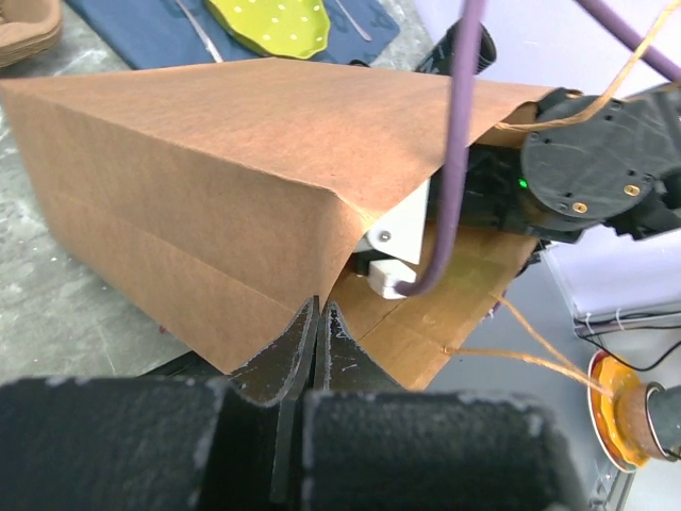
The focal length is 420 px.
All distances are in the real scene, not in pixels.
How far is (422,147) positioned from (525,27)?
2.478 feet

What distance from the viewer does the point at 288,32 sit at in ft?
1.882

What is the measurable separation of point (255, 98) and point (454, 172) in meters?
0.125

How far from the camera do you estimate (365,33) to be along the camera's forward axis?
2.270 feet

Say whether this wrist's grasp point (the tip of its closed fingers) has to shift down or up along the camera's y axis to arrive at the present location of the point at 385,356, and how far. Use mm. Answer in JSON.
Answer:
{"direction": "down", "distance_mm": 37}

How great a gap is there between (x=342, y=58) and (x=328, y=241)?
0.587 metres

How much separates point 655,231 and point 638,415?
2.078 ft

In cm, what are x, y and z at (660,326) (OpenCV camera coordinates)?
(56.5, 12.0, 72.5)

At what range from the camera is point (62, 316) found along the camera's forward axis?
0.333 metres

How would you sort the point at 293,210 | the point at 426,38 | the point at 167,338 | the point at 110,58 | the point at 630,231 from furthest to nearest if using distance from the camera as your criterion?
the point at 426,38 → the point at 110,58 → the point at 167,338 → the point at 630,231 → the point at 293,210

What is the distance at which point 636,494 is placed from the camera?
761mm

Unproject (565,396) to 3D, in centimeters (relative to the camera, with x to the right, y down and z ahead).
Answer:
(39.7, 24.2, 72.3)

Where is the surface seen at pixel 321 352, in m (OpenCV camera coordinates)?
(-0.004, 0.022, 0.096)

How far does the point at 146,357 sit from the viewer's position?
1.184 feet

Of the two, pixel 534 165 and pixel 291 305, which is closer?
pixel 291 305

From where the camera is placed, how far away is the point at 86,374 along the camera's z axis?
33.2cm

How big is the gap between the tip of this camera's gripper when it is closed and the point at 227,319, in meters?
0.061

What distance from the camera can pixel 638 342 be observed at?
0.780 metres

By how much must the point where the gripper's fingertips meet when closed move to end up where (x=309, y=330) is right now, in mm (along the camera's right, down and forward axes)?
(-2, 1, -39)

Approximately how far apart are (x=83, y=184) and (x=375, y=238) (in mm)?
165

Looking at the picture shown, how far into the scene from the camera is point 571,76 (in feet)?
2.350

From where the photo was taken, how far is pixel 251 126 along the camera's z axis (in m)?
0.176

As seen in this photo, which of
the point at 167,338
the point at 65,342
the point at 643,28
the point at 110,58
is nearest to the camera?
the point at 65,342

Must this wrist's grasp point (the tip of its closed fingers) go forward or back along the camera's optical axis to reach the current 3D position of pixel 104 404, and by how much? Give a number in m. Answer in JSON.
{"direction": "back", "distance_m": 0.117}

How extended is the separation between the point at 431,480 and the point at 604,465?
0.916m

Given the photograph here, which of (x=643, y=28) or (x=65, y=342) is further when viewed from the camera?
(x=643, y=28)
